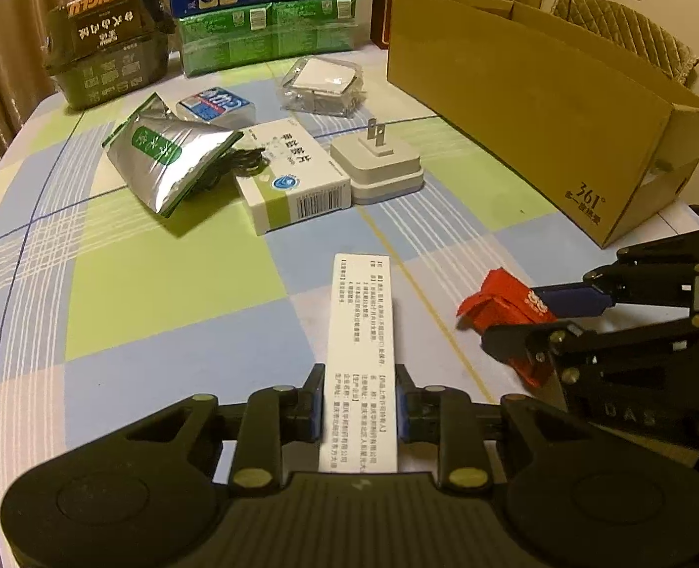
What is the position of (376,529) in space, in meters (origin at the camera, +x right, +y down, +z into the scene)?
(0.004, 0.039, 0.049)

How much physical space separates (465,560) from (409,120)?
15.01 inches

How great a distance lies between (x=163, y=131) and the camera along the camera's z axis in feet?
0.797

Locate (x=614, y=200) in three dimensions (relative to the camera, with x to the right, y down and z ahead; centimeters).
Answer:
(19.1, -6.1, 21.2)

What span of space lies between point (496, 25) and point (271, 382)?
1.029 feet

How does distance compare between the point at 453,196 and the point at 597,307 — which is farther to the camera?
the point at 453,196

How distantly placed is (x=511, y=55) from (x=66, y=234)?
396 millimetres

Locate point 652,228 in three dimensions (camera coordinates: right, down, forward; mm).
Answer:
(289, -53, 261)

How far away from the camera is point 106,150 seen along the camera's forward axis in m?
0.320

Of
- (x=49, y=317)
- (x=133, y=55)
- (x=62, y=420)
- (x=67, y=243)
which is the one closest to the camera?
(x=62, y=420)

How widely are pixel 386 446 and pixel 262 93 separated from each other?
1.346ft

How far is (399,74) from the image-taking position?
1.286ft

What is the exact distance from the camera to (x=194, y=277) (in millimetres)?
215

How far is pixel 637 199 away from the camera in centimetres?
20.3

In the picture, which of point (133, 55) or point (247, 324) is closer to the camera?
point (247, 324)

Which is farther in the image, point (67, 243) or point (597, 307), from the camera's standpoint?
point (67, 243)

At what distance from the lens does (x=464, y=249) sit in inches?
9.24

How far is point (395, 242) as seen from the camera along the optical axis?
0.780 ft

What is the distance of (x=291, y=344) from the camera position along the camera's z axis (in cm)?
18.7

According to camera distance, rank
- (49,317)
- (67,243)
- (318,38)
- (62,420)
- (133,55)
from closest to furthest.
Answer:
(62,420) → (49,317) → (67,243) → (133,55) → (318,38)

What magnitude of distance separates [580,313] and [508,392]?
55 mm

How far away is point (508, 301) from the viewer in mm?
172

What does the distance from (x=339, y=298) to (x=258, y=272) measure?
0.085m
